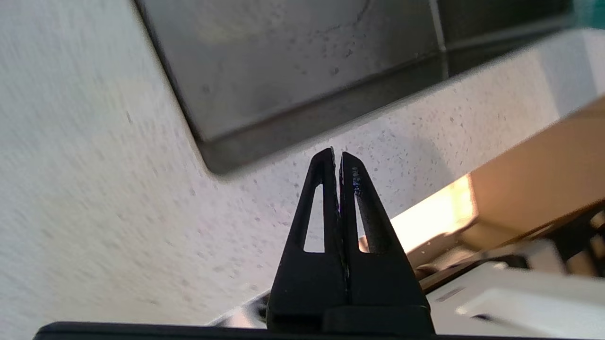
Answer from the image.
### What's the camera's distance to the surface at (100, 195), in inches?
It's about 7.9 in away.

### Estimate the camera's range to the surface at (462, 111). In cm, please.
Its depth is about 33.8 cm.

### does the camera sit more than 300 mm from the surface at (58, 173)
No.

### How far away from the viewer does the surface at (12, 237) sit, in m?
0.187 m from the camera.

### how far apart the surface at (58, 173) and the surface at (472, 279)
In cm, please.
I get 43.0 cm.

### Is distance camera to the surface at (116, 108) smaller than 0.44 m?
Yes.

